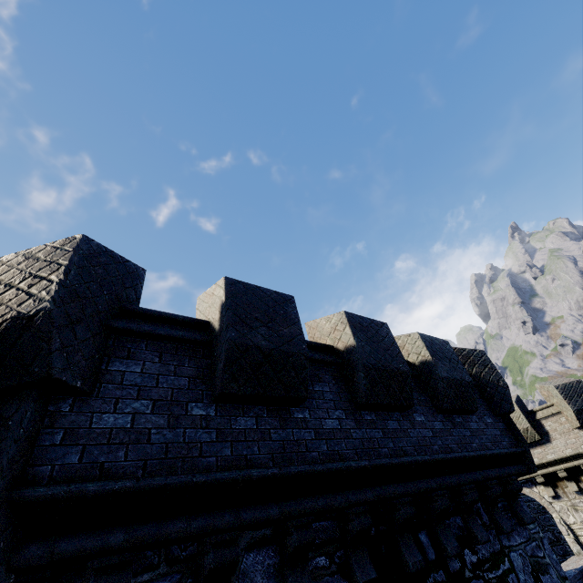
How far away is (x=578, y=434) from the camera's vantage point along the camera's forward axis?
13211 millimetres

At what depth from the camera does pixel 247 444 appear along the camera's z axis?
360 centimetres

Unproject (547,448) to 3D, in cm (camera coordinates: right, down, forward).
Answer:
(1226, 751, 1394)

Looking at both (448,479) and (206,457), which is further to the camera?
(448,479)

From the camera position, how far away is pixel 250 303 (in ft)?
14.6

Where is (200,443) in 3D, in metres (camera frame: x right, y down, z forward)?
(-1.03, 1.72, 3.31)

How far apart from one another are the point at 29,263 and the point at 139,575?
3441 mm

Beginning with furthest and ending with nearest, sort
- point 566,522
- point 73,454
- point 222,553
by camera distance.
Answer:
point 566,522 > point 222,553 > point 73,454

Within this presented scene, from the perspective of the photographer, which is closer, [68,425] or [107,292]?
[68,425]

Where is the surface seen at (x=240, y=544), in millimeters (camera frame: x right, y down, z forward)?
(-578, 2888, 3330)

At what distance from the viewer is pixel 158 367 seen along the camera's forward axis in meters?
3.59

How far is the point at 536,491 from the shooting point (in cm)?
1423

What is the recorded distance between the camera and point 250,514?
3.19 m

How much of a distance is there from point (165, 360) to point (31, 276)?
1.70 meters

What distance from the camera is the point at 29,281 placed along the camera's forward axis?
313cm

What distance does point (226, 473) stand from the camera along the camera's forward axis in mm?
3215

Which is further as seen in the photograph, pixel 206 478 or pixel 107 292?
pixel 107 292

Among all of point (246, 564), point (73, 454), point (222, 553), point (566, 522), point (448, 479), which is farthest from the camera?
point (566, 522)

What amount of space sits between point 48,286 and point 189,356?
1.71 m

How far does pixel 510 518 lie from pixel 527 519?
36 centimetres

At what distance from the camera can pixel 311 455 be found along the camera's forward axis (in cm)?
400

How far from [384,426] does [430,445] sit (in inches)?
45.9

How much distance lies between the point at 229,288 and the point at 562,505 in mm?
18953
